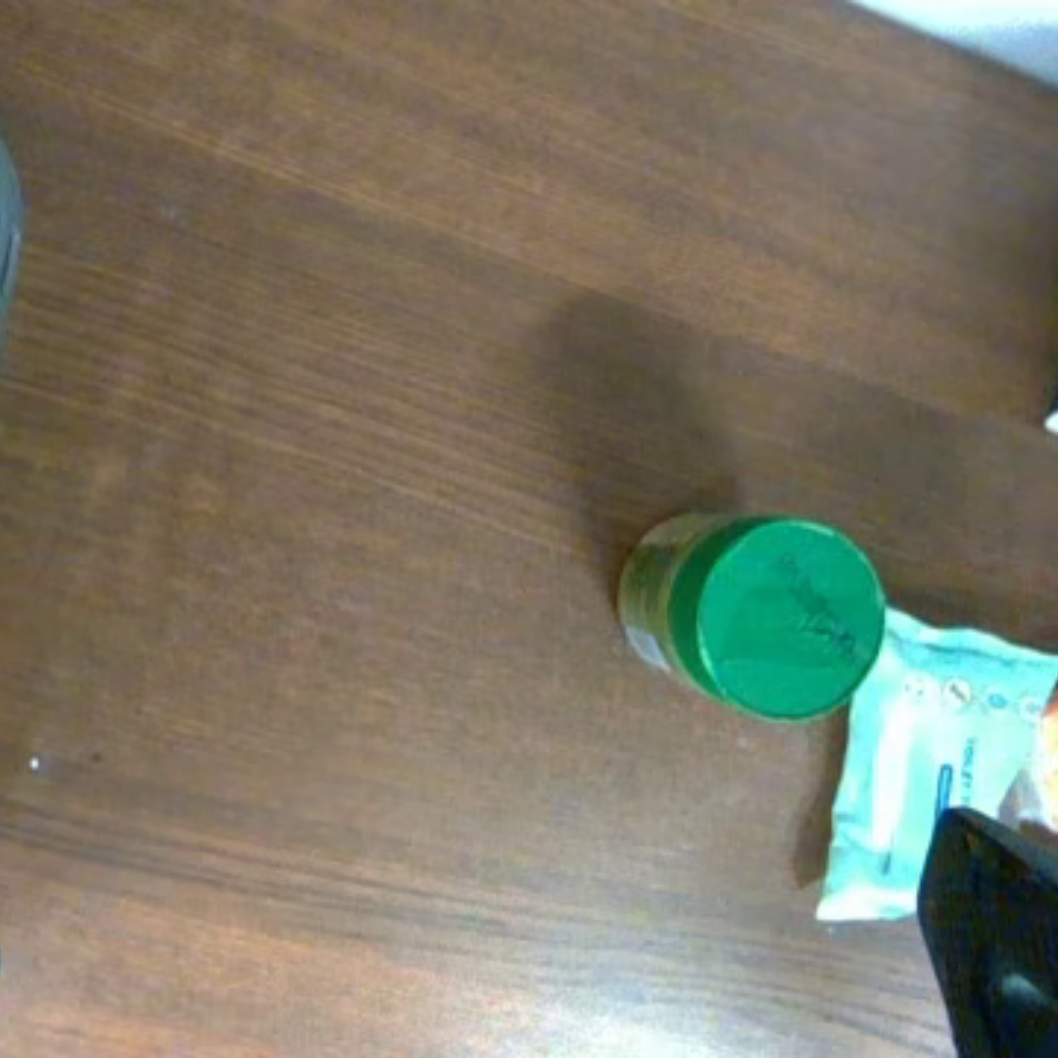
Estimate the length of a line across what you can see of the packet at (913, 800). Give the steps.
True span: about 13.0 cm
Edge pixels: (866, 919), (980, 632)
Span in the image = sqrt((980 - 866)^2 + (919 - 632)^2) = 309 px
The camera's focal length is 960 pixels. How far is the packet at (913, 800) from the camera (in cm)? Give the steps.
Depth = focal length * true span / span in the image = 960 * 13.0 / 309 = 40.4 cm
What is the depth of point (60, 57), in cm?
35.1
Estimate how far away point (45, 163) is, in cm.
35.1
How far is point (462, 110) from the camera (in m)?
0.374
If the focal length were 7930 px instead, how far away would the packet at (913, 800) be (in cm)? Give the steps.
Depth = focal length * true span / span in the image = 7930 * 13.0 / 309 = 333.6 cm
